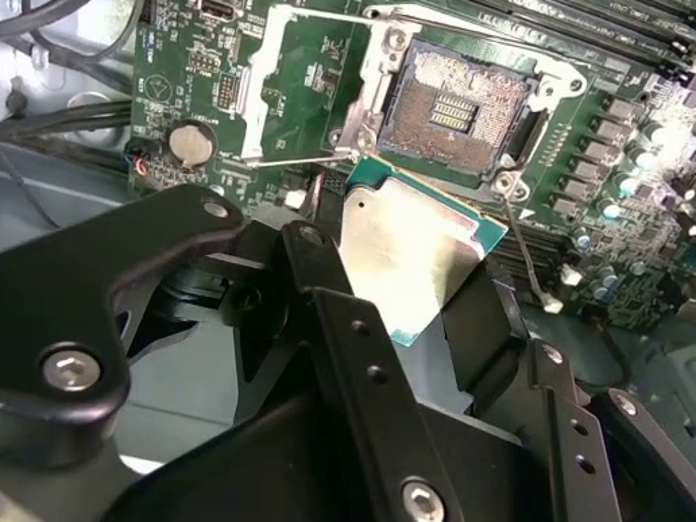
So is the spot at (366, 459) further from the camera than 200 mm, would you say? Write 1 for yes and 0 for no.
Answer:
0
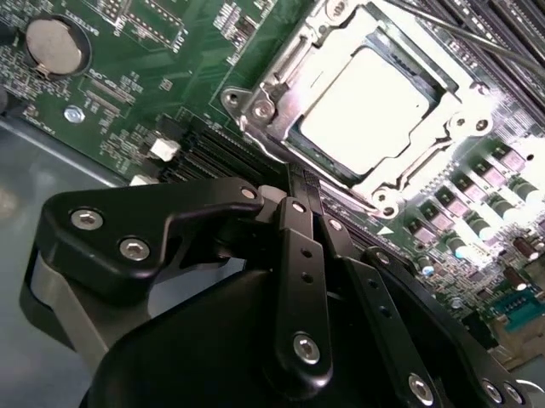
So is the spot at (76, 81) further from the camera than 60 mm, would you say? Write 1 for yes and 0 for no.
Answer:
1
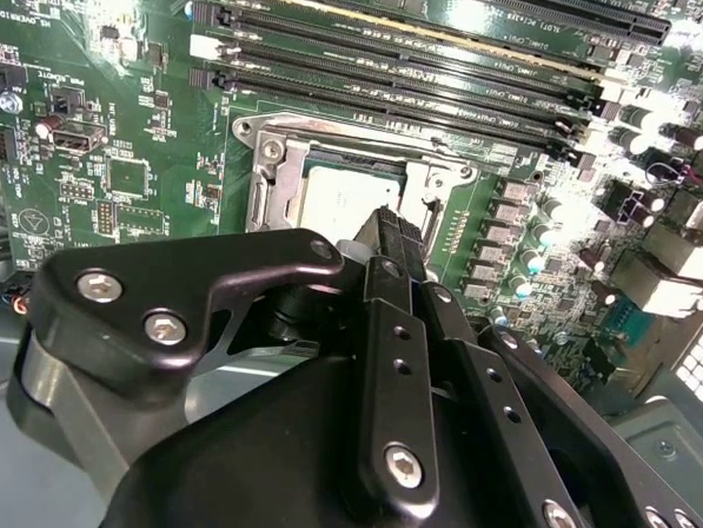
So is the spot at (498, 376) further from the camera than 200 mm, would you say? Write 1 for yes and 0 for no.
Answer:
0
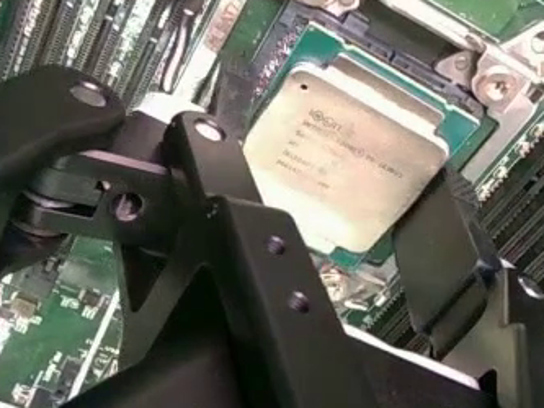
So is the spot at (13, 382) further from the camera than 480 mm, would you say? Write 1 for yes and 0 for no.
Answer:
0
